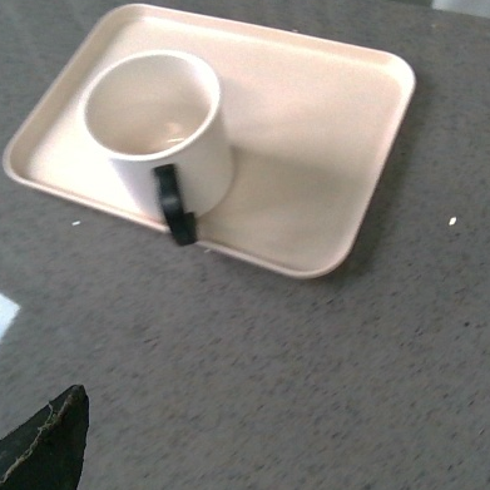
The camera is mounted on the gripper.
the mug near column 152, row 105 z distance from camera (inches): 14.6
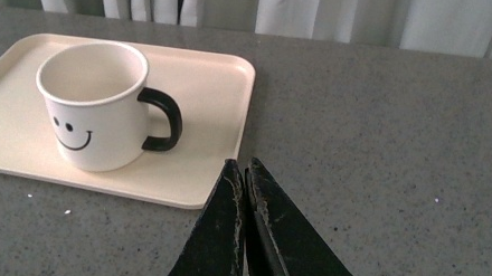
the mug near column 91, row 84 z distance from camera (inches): 17.1
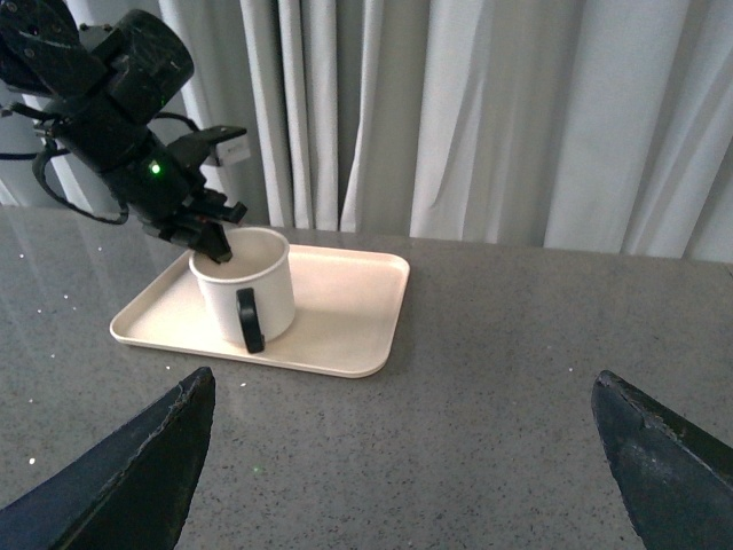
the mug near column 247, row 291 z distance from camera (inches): 16.1
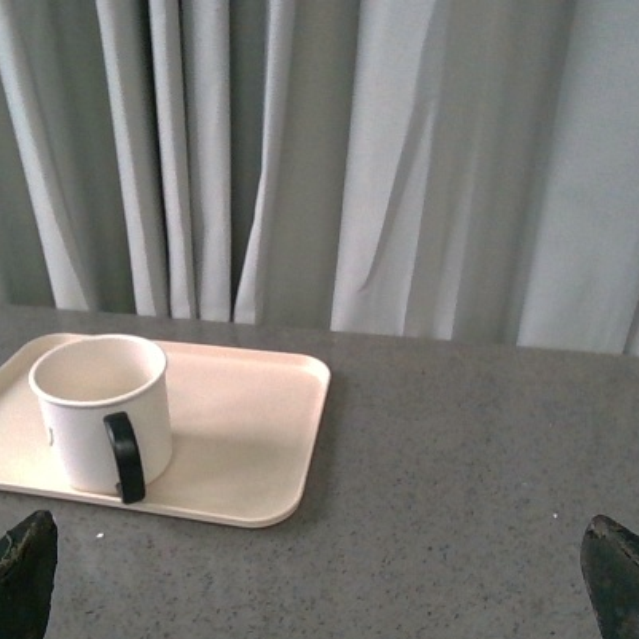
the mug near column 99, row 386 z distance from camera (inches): 19.4
